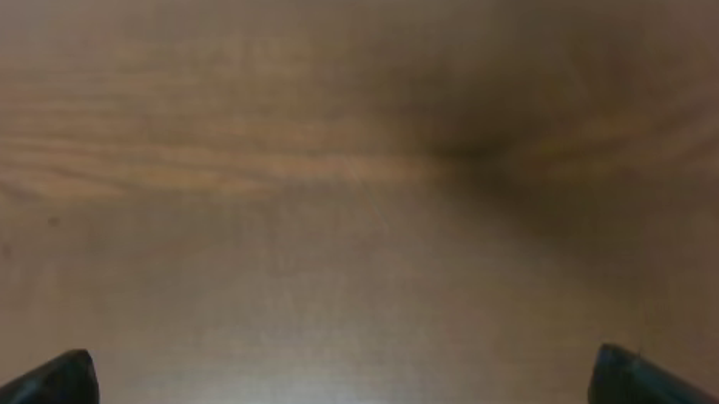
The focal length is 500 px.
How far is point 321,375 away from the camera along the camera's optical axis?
0.29m

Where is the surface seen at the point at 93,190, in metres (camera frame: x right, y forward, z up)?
(-0.186, 0.341, 0.008)

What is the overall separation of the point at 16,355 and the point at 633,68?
1.446 ft

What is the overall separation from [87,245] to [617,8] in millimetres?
390

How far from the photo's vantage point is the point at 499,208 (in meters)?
0.31

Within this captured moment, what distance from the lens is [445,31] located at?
1.138 feet

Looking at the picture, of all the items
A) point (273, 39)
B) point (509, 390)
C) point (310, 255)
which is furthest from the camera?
point (273, 39)

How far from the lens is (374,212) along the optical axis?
1.042ft

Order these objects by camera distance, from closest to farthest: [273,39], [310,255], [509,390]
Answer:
[509,390] < [310,255] < [273,39]

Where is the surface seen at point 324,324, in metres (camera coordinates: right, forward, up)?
(-0.021, 0.302, -0.074)

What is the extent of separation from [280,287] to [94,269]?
12.8cm

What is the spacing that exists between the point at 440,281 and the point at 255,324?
116 mm

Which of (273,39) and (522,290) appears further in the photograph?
(273,39)

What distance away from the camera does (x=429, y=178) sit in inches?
12.60

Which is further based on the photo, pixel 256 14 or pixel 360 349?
pixel 256 14

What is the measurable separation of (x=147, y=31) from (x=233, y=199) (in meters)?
0.16

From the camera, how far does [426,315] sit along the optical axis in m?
0.30

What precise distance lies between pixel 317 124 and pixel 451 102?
90mm

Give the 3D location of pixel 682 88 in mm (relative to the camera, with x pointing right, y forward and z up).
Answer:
(202, 319, 71)

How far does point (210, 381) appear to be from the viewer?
29.9 centimetres

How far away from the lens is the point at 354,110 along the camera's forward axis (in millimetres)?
338

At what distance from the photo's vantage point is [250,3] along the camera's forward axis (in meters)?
0.37

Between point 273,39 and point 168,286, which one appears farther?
point 273,39
